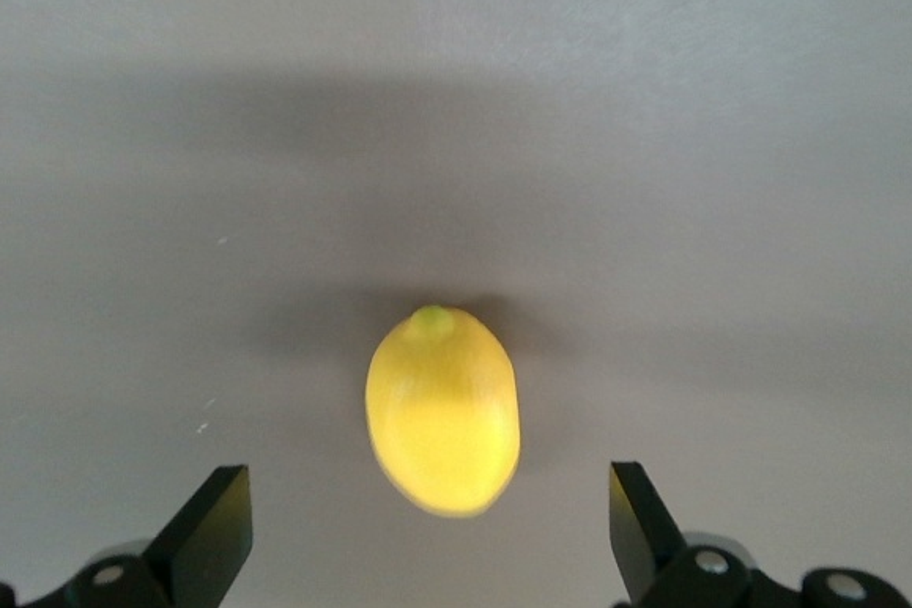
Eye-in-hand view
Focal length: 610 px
Does the lemon at (441, 411) measure less than 0.1 m from side to side? Return JSON.
Answer:
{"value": true}
In the real world, how long is the lemon at (441, 411), in m? Return JSON.
Answer:
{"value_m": 0.087}
Give the depth of the lemon at (441, 411) relative to the camera. Answer in m. Return JSON.
Answer:
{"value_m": 0.233}
